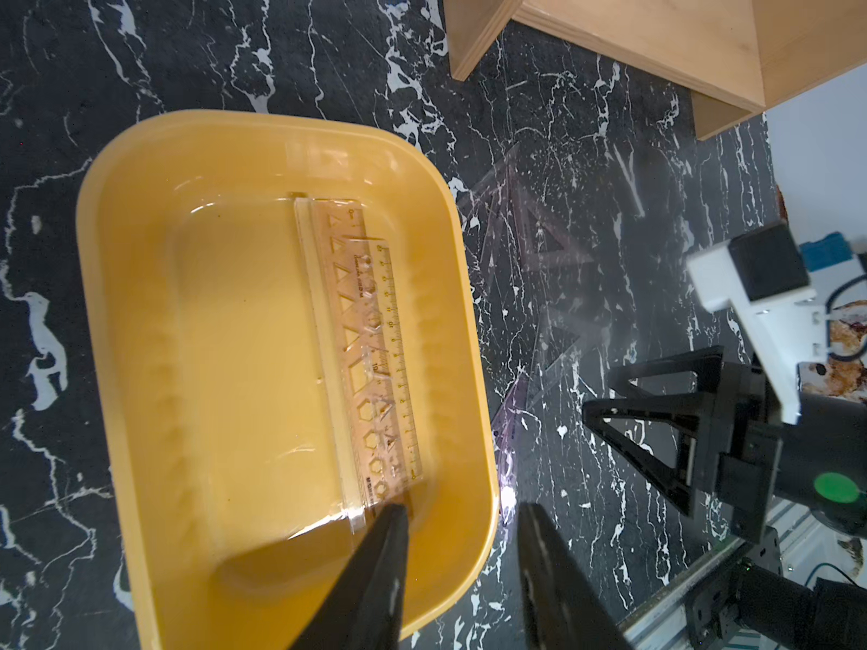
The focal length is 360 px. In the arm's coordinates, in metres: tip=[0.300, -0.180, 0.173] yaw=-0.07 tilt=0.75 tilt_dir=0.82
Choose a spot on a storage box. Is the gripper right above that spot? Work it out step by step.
Storage box: pixel (137, 365)
Spot straight below the gripper: (340, 424)
Error right in the image: about -0.094 m
Error up in the image: about 0.038 m
Image right, in the arm's axes = (cos(yaw), sin(yaw)) = (cos(-0.07), sin(-0.07)) = (0.998, -0.070)
Image up, in the arm's axes = (-sin(yaw), cos(yaw)) = (0.070, 0.998)
Move = error right * image right + error up * image up = -0.094 * (0.998, -0.070) + 0.038 * (0.070, 0.998) = (-0.091, 0.045) m
New position = tip + move = (0.300, -0.180) + (-0.091, 0.045) = (0.209, -0.135) m
Distance to move = sqrt((-0.091)^2 + 0.045^2) = 0.102 m
Lined up (within 0.02 m)? 0.102 >= 0.02, so no
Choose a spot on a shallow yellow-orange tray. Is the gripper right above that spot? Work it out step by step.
Shallow yellow-orange tray: pixel (127, 314)
Spot straight below the gripper: (340, 424)
Error right in the image: about -0.098 m
Error up in the image: about 0.059 m
Image right, in the arm's axes = (cos(yaw), sin(yaw)) = (cos(-0.07), sin(-0.07)) = (0.998, -0.070)
Image up, in the arm's axes = (-sin(yaw), cos(yaw)) = (0.070, 0.998)
Move = error right * image right + error up * image up = -0.098 * (0.998, -0.070) + 0.059 * (0.070, 0.998) = (-0.094, 0.066) m
New position = tip + move = (0.300, -0.180) + (-0.094, 0.066) = (0.206, -0.114) m
Distance to move = sqrt((-0.094)^2 + 0.066^2) = 0.115 m
Lined up (within 0.02 m)? 0.115 >= 0.02, so no
